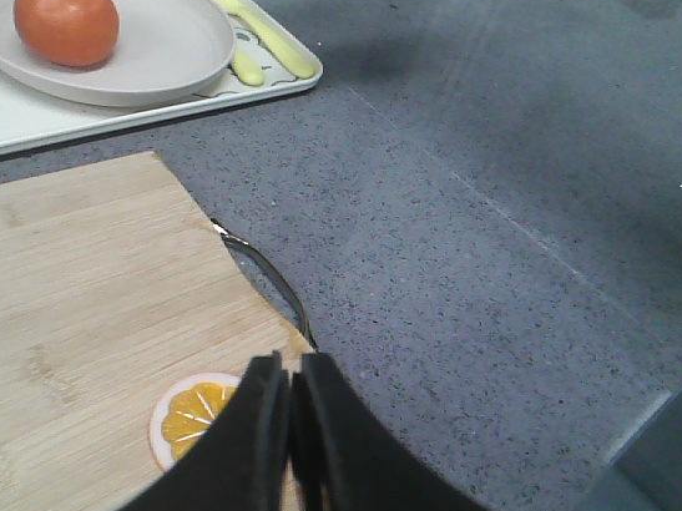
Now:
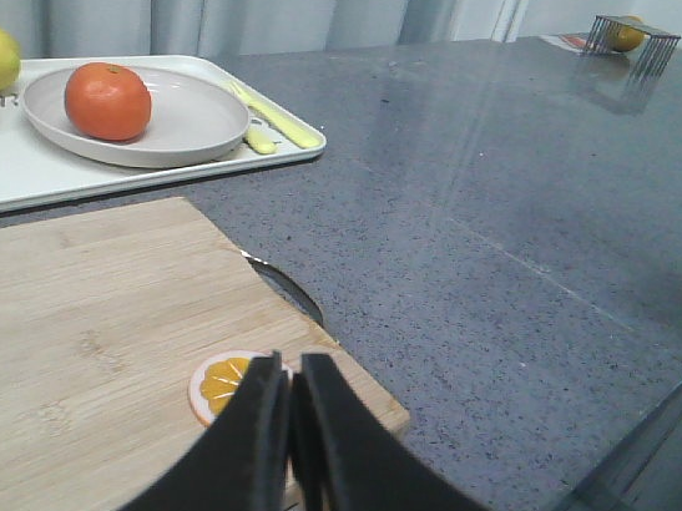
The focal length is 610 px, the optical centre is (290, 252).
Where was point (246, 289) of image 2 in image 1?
[220, 284]
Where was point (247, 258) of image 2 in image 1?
[223, 238]
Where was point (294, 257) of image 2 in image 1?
[278, 229]
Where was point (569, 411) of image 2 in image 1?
[562, 430]
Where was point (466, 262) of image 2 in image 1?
[468, 234]
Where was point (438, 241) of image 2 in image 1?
[439, 205]
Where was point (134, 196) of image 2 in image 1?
[98, 143]
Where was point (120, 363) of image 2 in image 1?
[73, 390]
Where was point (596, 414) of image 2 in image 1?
[590, 433]
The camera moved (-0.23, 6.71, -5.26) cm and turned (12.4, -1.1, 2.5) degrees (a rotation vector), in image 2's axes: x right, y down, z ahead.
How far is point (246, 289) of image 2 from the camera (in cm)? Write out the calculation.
In image 1: (220, 284)
Lens distortion: small
Corrected for the turn = (220, 284) rotated by (-12.4, 1.1, -2.5) degrees = (234, 423)
Shift in y = 423 - 289 = 134 px
Pixels from centre = 423 - 252 = 171 px
Depth = (focal length * move down - pixels from centre * move ahead) / shift = (610 * 6.71 - 171 * (-5.26)) / 134 = (4093.1 - (-899.46)) / 134 = 4992.56 / 134 = 37.3 cm
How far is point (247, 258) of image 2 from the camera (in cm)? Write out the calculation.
In image 1: (223, 238)
Lens distortion: small
Corrected for the turn = (223, 238) rotated by (-12.4, 1.1, -2.5) degrees = (236, 374)
Shift in y = 374 - 258 = 116 px
Pixels from centre = 374 - 252 = 122 px
Depth = (focal length * move down - pixels from centre * move ahead) / shift = (610 * 6.71 - 122 * (-5.26)) / 116 = (4093.1 - (-641.72)) / 116 = 4734.82 / 116 = 40.8 cm
